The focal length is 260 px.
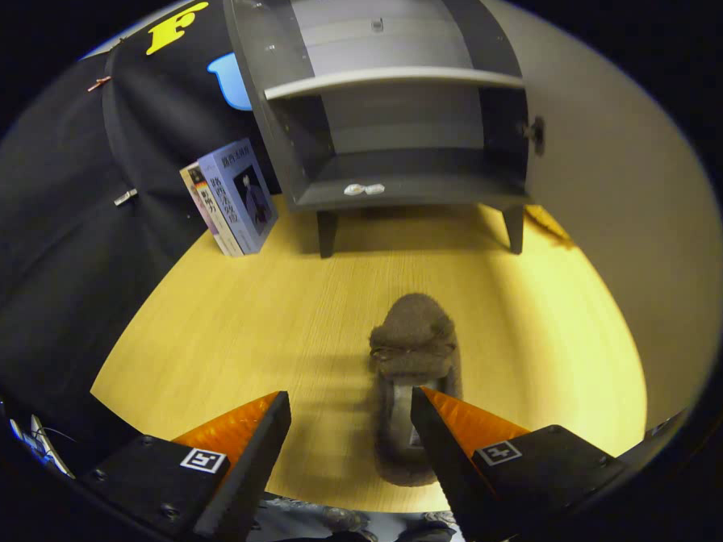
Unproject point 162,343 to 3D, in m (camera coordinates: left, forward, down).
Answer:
(0.369, 0.372, 0.151)

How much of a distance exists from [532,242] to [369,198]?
312mm

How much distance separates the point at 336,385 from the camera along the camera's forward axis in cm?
28.8

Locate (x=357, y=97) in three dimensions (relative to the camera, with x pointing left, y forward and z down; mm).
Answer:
(3, 477, -455)

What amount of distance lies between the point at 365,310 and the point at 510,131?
405mm

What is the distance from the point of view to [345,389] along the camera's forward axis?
11.11 inches

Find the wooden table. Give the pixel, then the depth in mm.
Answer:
[228, 323], 394 mm

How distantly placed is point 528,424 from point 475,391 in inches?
3.31

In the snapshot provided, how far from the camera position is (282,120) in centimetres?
30.6

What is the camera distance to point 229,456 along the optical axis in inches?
2.63

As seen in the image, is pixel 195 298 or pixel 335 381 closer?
pixel 335 381

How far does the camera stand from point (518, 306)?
320mm

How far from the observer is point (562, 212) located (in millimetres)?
232

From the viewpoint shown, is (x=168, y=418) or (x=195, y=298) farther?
(x=195, y=298)

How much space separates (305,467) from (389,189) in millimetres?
431

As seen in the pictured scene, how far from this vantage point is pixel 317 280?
440 millimetres

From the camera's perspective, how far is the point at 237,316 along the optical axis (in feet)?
1.328
